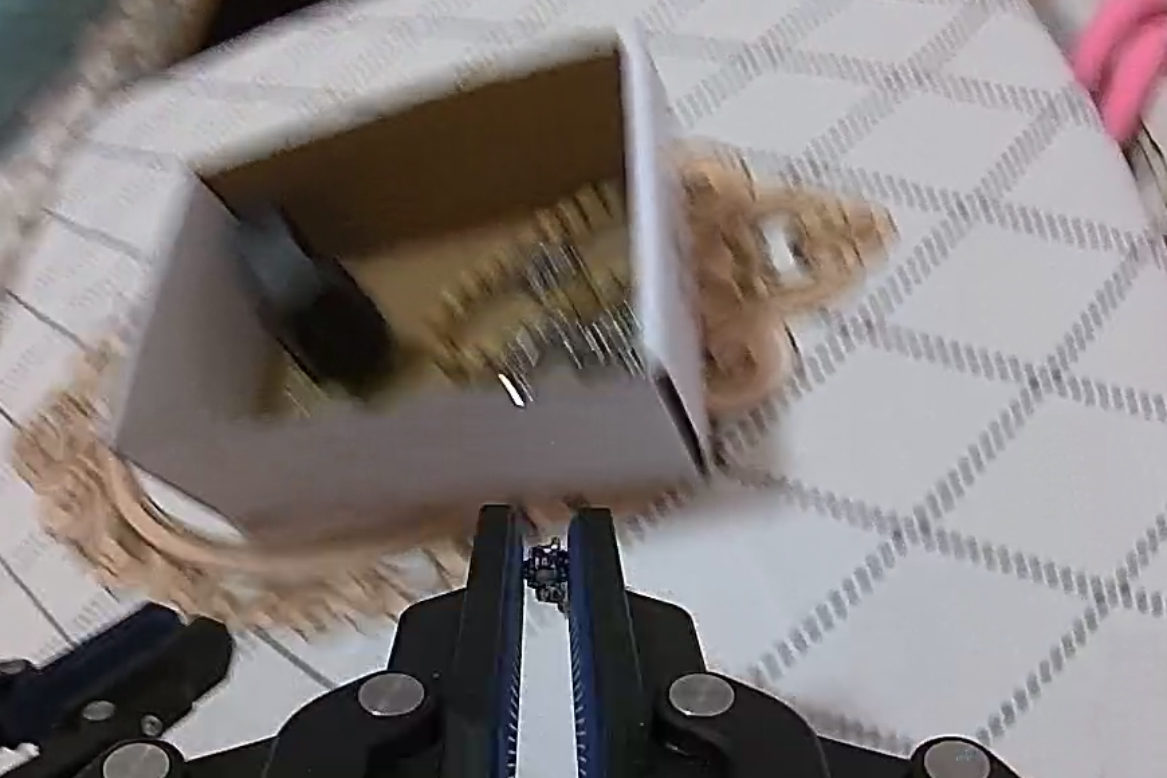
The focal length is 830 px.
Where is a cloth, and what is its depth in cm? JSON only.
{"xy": [991, 519], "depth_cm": 20.0}
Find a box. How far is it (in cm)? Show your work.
Position in the image: (403, 192)
Edges: (371, 115), (422, 514)
Size in pixels = sqrt((422 - 371)^2 + (514 - 115)^2) = 402 px
True size ≈ 13.6 cm
Depth = focal length * true size / size in pixels = 830 * 13.6 / 402 = 28.1 cm
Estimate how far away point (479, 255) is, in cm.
31.1
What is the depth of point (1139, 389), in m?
0.199
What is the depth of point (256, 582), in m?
0.270
